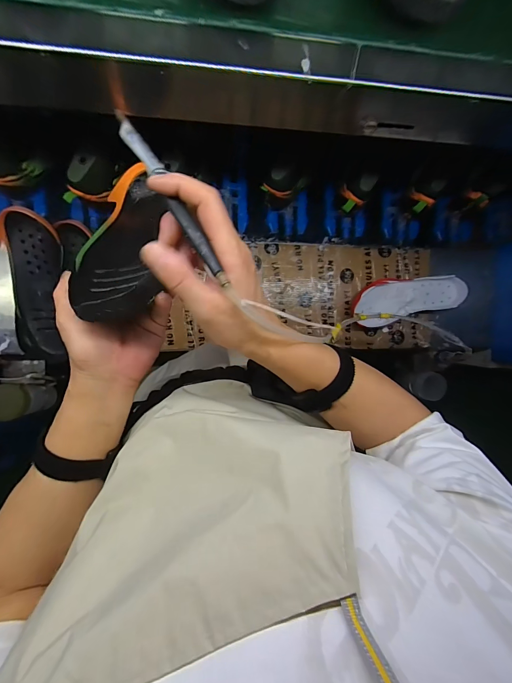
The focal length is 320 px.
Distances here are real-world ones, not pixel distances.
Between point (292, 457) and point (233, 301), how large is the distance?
12.4 cm

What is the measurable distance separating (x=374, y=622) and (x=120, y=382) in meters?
0.268

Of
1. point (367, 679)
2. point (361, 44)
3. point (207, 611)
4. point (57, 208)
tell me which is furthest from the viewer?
point (57, 208)

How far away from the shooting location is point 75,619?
0.184 metres

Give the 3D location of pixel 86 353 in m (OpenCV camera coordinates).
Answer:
(-0.158, 0.011, 0.294)

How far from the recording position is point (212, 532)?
0.199 m

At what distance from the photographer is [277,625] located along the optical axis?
0.515ft

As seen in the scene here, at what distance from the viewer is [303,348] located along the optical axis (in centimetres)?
28.5

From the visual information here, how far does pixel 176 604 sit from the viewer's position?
0.171 meters

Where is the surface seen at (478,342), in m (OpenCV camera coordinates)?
(0.517, 0.003, 0.730)

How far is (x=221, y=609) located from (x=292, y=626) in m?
0.037

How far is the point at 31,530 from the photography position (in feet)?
0.974

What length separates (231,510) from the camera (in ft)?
0.688

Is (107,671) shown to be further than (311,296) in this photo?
No

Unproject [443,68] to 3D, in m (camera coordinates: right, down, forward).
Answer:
(0.185, -0.270, 0.310)

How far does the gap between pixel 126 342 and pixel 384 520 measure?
0.269 m

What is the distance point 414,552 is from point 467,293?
2.072 feet

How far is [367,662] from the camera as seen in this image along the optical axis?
14.1 centimetres

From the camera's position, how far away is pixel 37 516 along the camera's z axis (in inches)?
11.77

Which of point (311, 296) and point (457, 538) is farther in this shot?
point (311, 296)

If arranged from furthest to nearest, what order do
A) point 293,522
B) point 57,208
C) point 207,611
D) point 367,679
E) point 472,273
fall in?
point 472,273
point 57,208
point 293,522
point 207,611
point 367,679

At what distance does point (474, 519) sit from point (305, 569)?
0.122 m

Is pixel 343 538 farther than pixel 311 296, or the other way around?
pixel 311 296
